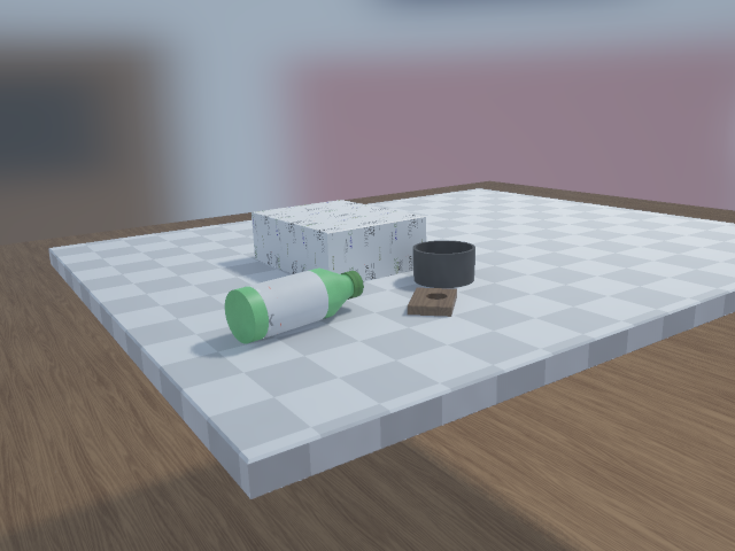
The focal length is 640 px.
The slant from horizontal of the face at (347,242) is 90°.
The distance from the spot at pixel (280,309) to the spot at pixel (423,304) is 16 centimeters.
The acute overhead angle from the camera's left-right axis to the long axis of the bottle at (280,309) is 43°.
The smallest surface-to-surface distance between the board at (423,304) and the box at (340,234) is 9 centimeters.
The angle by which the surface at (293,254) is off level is 90°.
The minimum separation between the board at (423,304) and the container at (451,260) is 3 centimeters.
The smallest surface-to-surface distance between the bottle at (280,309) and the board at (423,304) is 5 centimeters.
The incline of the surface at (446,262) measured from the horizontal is 89°.
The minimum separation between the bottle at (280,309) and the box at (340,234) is 6 centimeters.
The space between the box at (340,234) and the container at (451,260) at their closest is 2 centimeters.
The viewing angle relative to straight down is 75°.
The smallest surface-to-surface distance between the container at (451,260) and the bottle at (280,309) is 11 centimeters.
